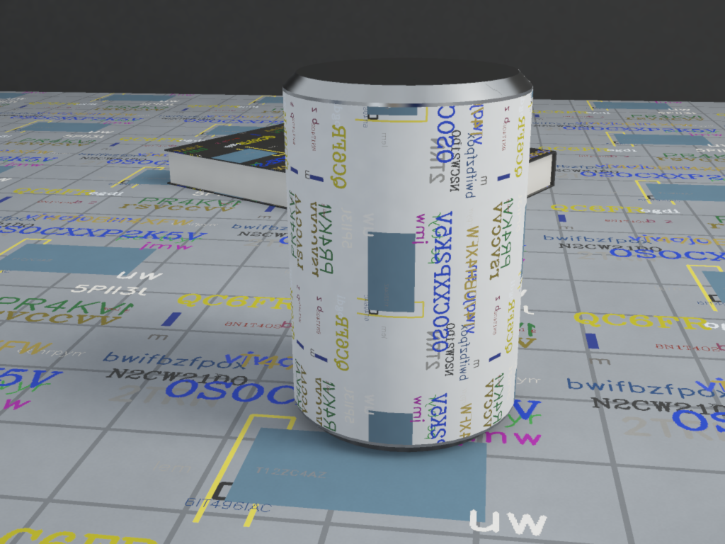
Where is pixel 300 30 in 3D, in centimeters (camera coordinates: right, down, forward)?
(-6.5, -25.4, 92.2)

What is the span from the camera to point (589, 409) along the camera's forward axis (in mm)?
291

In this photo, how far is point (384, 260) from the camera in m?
0.242

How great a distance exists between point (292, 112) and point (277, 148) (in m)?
0.332

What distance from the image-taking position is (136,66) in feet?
3.153

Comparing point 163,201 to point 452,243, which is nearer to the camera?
point 452,243

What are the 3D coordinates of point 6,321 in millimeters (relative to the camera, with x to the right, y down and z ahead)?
(-148, 21, 364)

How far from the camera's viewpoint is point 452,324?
0.250 m

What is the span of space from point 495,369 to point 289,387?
0.079 meters

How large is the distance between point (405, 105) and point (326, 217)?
0.130ft

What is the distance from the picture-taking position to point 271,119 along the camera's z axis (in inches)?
31.94

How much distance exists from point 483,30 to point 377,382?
0.709 meters

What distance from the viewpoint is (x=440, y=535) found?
22.8 centimetres

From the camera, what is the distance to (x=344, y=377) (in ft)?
0.851

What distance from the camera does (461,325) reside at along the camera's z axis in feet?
0.824

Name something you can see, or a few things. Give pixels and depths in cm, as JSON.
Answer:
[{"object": "can", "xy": [406, 246], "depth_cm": 24.0}]

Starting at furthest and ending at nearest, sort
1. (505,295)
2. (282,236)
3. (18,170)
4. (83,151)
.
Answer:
1. (83,151)
2. (18,170)
3. (282,236)
4. (505,295)

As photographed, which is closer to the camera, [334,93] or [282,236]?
[334,93]
